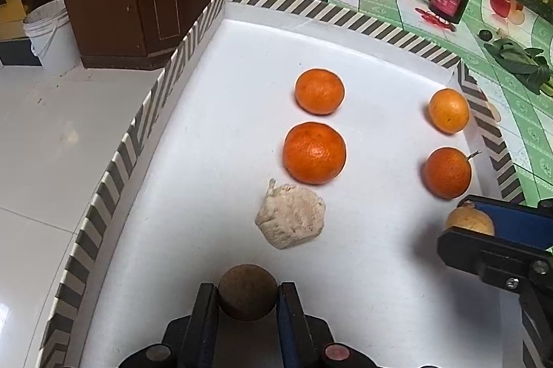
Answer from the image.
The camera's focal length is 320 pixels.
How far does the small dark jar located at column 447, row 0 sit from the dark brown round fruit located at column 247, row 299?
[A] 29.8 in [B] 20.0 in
B
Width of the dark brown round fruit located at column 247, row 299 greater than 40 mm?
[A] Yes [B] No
B
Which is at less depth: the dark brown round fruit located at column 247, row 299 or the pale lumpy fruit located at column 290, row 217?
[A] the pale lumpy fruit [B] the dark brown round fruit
B
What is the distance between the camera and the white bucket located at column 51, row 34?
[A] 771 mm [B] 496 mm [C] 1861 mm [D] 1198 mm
D
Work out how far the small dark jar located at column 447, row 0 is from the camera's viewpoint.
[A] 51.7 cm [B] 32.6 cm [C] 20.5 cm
B
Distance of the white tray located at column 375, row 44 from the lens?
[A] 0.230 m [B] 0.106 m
A
